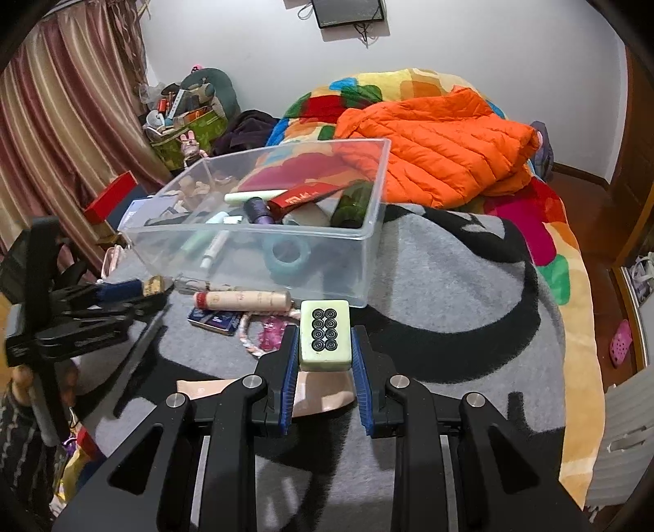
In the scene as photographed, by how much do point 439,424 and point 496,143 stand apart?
47.8 centimetres

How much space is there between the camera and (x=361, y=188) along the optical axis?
226 mm

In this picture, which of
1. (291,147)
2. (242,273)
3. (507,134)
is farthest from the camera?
(507,134)

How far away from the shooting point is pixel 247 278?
7.77 inches

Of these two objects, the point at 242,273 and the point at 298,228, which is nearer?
the point at 298,228

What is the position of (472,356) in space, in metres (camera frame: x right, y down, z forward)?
(0.100, 0.056, 0.139)

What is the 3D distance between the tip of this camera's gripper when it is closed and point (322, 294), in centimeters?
5.7

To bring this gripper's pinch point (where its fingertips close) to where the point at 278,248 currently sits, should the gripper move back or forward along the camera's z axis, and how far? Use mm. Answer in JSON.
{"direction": "forward", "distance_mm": 28}

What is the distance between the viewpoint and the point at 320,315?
0.124 meters

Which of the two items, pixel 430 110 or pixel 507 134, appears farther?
pixel 430 110

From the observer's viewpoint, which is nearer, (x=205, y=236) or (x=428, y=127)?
(x=205, y=236)

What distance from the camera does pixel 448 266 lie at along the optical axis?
0.189 meters

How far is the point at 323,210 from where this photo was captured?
0.214 metres

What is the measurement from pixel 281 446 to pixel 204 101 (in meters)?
2.043

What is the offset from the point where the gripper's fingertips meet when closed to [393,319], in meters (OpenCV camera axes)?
(0.050, -0.003, 0.044)

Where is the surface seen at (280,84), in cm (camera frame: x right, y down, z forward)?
(-28.6, -130.7, 140.1)

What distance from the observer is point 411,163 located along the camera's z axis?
42.6cm

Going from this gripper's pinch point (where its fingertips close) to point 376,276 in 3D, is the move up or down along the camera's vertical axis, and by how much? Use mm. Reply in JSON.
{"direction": "up", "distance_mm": 33}

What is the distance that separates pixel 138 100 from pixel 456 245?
2.385 m

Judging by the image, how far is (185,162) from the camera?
103.2 centimetres

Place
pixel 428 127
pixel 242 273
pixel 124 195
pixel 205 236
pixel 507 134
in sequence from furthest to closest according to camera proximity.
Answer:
pixel 124 195, pixel 428 127, pixel 507 134, pixel 242 273, pixel 205 236

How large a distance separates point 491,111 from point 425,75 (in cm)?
30.4

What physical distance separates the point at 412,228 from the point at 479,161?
0.266 meters

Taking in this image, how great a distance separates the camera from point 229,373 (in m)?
0.161

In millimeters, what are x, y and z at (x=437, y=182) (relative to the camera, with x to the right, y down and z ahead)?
(197, -150, 377)

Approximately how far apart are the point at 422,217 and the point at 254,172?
211mm
